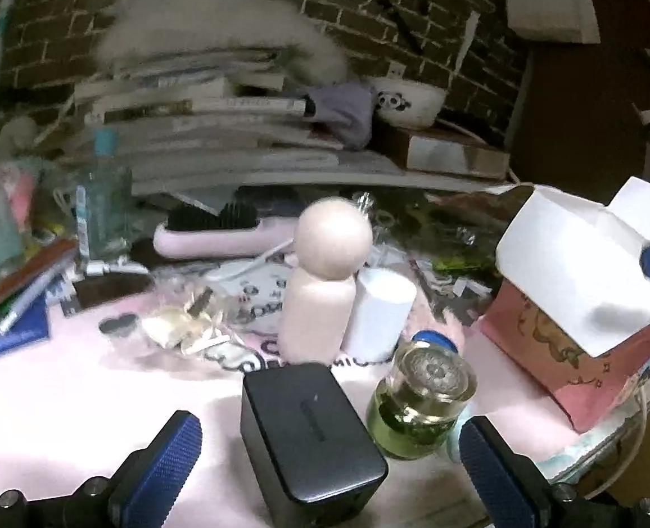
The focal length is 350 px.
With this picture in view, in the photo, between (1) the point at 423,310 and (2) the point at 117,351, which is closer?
(2) the point at 117,351

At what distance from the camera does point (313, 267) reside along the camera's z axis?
0.581 ft

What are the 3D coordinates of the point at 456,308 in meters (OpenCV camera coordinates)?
(0.128, 0.041, 0.317)

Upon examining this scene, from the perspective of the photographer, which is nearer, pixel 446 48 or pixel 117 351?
pixel 117 351

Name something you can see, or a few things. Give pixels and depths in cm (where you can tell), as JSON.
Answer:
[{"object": "black charger block", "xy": [311, 448], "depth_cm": 11.2}, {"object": "pink mat", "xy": [63, 417], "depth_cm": 12.6}, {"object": "pink paper box", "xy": [603, 299], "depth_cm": 15.3}, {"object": "green glass jar", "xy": [420, 409]}, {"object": "white cylinder", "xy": [381, 313], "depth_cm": 20.4}, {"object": "pale wooden peg doll", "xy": [322, 282], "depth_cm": 18.1}]

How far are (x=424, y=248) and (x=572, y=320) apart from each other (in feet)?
0.850

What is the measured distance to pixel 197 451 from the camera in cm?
9.9

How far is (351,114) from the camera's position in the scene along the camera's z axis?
0.397 meters

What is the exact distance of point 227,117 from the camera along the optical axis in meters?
0.339

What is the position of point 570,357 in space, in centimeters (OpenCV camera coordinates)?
(18.9, 6.3, 20.9)

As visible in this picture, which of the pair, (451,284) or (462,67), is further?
(462,67)

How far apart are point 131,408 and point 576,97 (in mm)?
910

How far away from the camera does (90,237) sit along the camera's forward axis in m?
0.239

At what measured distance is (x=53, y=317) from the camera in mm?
185

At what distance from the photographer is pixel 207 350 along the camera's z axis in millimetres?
200

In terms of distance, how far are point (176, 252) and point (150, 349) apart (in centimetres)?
10.6

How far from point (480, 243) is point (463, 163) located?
14.6 cm

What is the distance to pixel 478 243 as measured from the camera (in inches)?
12.51
